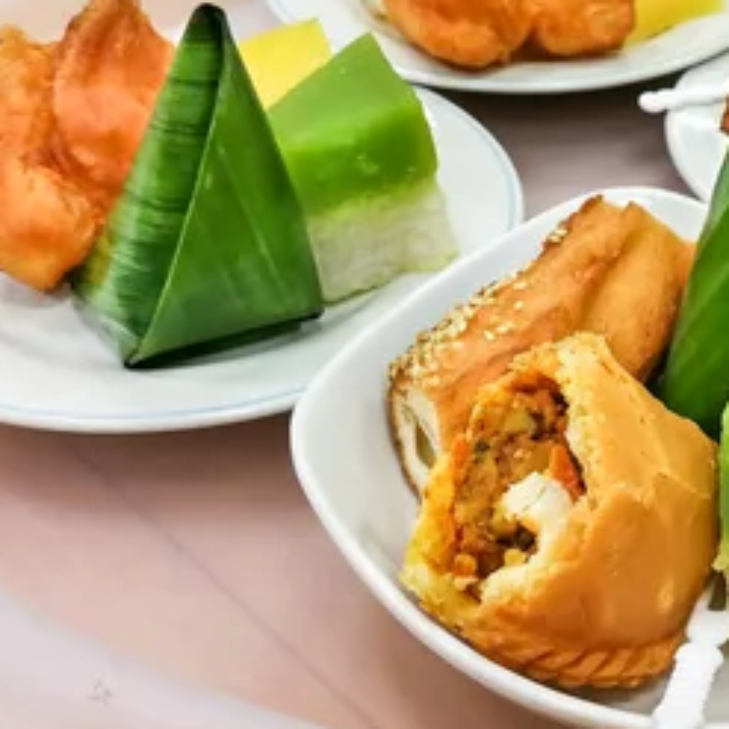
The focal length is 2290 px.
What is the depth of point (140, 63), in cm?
55.2
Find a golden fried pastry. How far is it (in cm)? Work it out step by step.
Pixel: (568, 520)
Endpoints: (556, 683), (585, 334)
Apparent span = √((585 - 556)² + (683 - 334)²) = 350 px
Real span ≈ 6.5 cm
Depth = focal length · real span / apparent span = 2290 · 6.5 / 350 = 42.5 cm
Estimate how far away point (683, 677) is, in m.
0.420
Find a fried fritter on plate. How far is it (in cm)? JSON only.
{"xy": [48, 131], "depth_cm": 53.9}
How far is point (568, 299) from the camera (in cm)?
47.9
